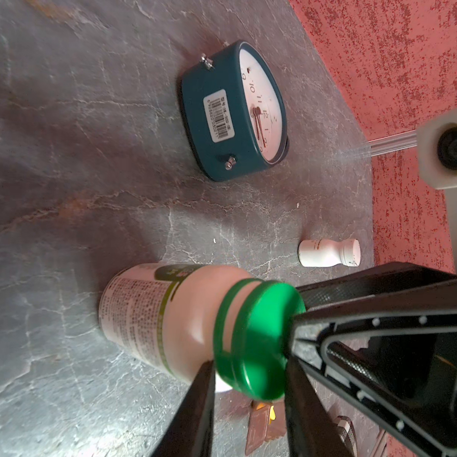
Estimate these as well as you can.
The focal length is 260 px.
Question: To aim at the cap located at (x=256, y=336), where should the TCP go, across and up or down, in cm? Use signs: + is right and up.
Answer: (+0.3, +1.6)

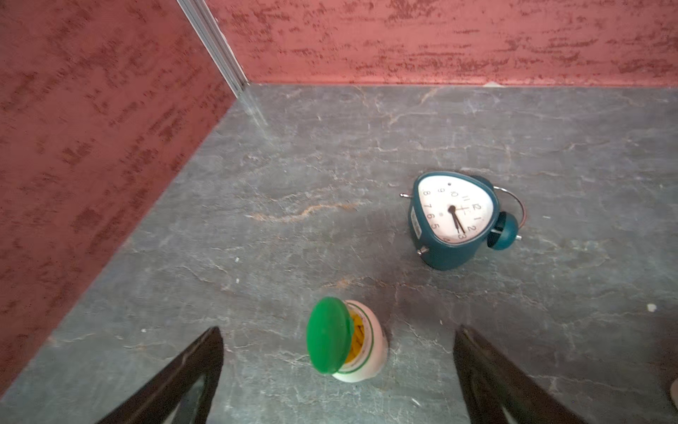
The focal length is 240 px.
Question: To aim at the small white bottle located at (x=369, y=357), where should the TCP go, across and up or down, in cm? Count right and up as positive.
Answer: (+2.4, -6.7)

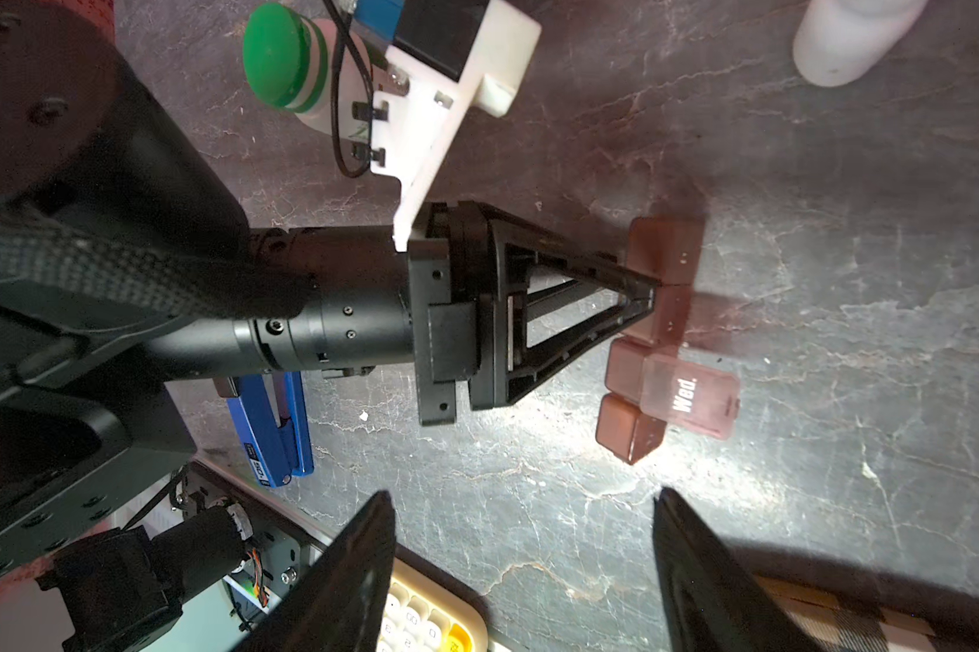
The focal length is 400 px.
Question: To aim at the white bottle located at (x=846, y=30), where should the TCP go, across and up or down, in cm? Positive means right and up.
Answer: (+11.9, +10.3)

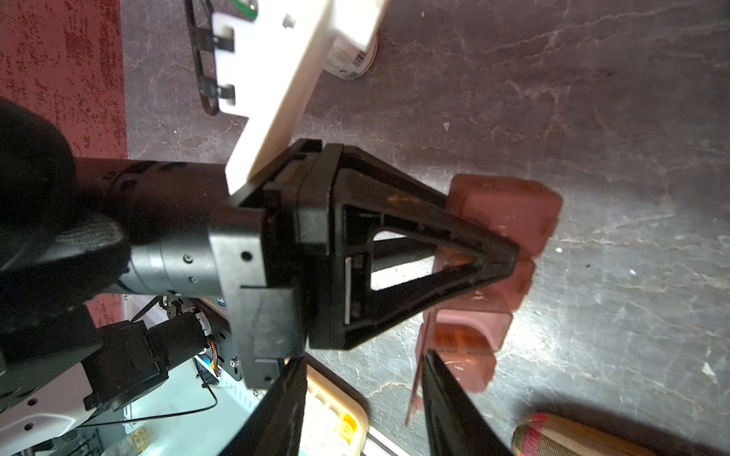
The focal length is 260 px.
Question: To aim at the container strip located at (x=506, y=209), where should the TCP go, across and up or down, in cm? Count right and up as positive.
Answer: (+5.9, +4.6)

